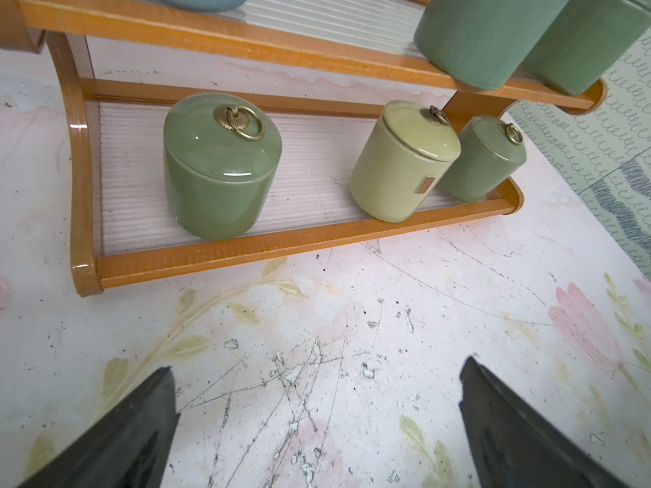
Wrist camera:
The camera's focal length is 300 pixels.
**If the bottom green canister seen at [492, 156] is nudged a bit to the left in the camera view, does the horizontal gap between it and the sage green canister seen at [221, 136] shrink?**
Yes.

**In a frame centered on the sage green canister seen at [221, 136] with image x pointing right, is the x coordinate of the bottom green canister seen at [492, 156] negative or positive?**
Positive.

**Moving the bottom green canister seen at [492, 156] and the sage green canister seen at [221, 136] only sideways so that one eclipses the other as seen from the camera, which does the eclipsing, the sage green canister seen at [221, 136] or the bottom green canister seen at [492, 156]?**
The sage green canister.

